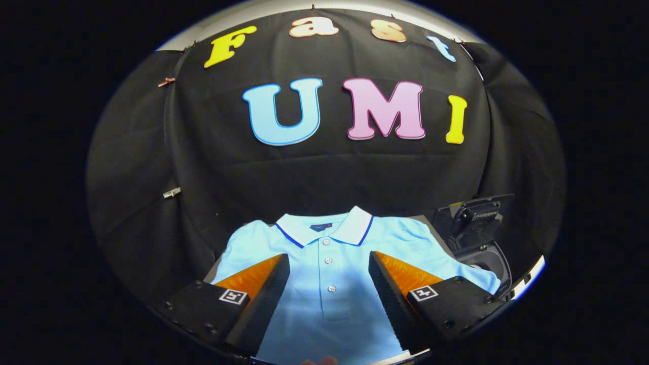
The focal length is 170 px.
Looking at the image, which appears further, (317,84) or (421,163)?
(421,163)

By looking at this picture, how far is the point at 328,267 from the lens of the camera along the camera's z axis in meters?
0.192

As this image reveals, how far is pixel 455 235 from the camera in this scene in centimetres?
95.7

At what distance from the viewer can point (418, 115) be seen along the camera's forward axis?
0.606m

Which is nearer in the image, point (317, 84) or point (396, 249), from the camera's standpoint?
point (396, 249)

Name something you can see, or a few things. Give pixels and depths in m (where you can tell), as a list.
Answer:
- small dark washing machine (479, 243)
- light blue polo shirt (329, 284): 0.167 m

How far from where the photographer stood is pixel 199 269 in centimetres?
66.4

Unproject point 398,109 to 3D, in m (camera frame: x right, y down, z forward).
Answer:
(0.307, -0.401, 0.599)

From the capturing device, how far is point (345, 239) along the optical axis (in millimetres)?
235

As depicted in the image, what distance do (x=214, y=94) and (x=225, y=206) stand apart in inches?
26.84

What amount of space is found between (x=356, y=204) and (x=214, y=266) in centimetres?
70.7

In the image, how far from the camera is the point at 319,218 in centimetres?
31.2

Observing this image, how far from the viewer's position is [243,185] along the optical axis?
73.8cm

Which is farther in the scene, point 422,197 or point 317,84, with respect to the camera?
point 422,197

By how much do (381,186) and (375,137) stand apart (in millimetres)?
270

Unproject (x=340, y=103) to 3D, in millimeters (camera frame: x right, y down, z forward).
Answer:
(52, -406, 597)

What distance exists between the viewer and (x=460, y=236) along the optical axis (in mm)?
933

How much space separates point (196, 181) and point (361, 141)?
33.19 inches
